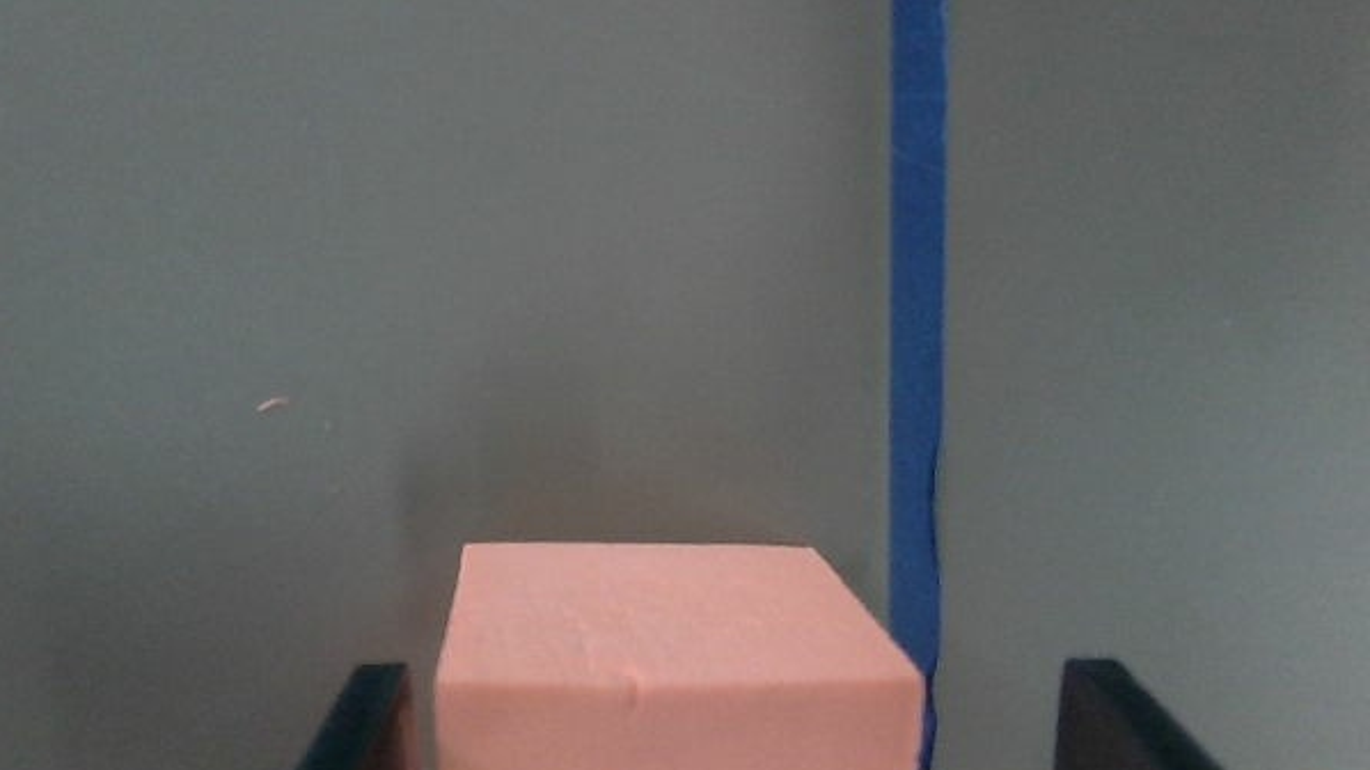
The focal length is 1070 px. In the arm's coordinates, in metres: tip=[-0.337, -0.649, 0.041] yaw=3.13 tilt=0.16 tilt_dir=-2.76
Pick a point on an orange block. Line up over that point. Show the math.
Orange block: at (679, 725)
Where the gripper would land: (732, 693)
Gap right in the picture ≈ -0.011 m
Gap up in the picture ≈ 0.008 m, after correcting for the viewing angle (in raw pixels, the point is below the landing spot)
Picture right, in the arm's axes = (cos(yaw), sin(yaw)) = (cos(3.13), sin(3.13)) = (-1.000, 0.012)
Picture up, in the arm's axes = (-sin(yaw), cos(yaw)) = (-0.012, -1.000)
Move = gap right × picture right + gap up × picture up = -0.011 × (-1.000, 0.012) + 0.008 × (-0.012, -1.000) = (0.011, -0.008) m
Target = tip + move = (-0.337, -0.649) + (0.011, -0.008) = (-0.326, -0.657) m
Distance to move = √(0.011² + (-0.008)²) = 0.014 m
Already lined up (within 0.02 m)? 0.014 < 0.02, so yes
